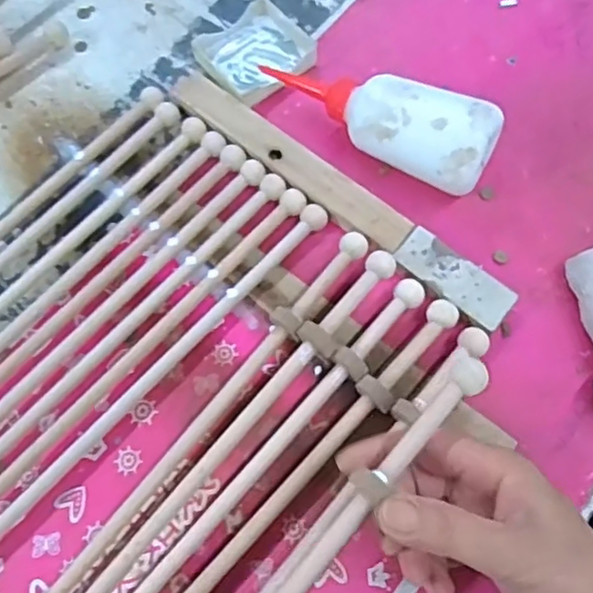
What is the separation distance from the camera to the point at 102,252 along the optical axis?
1.436 feet

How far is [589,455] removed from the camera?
372mm

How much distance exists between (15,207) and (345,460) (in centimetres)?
31.0

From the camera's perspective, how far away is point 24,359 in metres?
0.41

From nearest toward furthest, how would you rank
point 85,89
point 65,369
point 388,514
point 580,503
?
point 388,514, point 580,503, point 65,369, point 85,89

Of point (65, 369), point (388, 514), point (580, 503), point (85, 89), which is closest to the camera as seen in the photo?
point (388, 514)

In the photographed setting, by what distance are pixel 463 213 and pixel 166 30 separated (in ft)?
0.95

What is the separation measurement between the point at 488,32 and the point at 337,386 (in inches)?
12.48

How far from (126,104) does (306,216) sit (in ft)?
0.59

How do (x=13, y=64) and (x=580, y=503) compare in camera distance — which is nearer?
(x=580, y=503)

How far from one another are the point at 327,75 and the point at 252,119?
78mm

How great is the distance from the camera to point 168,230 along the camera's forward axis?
43.6 cm

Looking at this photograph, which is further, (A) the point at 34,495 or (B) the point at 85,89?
(B) the point at 85,89

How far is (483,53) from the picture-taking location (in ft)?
1.60

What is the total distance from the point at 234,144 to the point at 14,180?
170 mm

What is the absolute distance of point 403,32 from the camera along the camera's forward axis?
0.50 meters

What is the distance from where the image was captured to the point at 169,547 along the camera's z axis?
0.37 meters

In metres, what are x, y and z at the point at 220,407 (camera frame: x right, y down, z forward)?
(-0.049, 0.072, 0.396)

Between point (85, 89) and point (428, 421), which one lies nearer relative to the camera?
point (428, 421)

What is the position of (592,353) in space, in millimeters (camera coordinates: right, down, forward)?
(189, 36, 392)

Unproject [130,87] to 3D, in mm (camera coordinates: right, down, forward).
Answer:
(-134, -169, 489)

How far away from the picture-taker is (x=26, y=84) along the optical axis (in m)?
0.49

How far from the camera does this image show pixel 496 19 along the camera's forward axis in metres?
0.49
